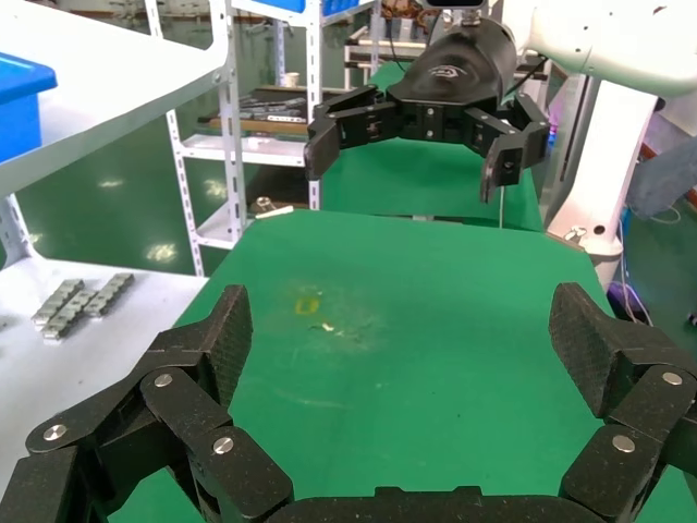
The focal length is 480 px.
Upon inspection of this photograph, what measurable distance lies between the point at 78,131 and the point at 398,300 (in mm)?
439

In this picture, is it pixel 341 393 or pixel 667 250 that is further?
pixel 667 250

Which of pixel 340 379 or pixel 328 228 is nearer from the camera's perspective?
pixel 340 379

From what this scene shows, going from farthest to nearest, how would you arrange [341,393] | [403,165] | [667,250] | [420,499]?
[667,250]
[403,165]
[341,393]
[420,499]

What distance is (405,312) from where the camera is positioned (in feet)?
2.176

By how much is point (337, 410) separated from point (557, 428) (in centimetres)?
23.8

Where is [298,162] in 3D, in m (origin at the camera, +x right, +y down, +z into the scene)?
(-0.153, -0.308, 1.492)

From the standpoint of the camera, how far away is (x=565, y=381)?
1.820 feet

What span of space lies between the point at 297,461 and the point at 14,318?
63.2 centimetres

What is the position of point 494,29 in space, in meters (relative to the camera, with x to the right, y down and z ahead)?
(0.115, -0.182, 0.368)

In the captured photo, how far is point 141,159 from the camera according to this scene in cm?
333.4

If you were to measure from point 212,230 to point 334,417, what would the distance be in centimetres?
138.5

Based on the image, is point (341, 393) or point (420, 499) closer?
point (420, 499)

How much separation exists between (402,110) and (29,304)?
2.668ft

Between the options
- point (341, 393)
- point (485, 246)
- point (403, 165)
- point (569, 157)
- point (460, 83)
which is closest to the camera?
point (460, 83)

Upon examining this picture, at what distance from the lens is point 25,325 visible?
801mm

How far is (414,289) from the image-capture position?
70.8 centimetres

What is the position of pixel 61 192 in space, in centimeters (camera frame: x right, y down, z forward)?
(-169.4, -40.8, 285.3)

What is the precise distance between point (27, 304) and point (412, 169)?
0.981 metres

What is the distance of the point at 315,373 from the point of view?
560mm

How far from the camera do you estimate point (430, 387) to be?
1.784 feet

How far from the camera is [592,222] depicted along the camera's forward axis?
1824 mm

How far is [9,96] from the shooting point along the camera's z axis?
35.5 cm
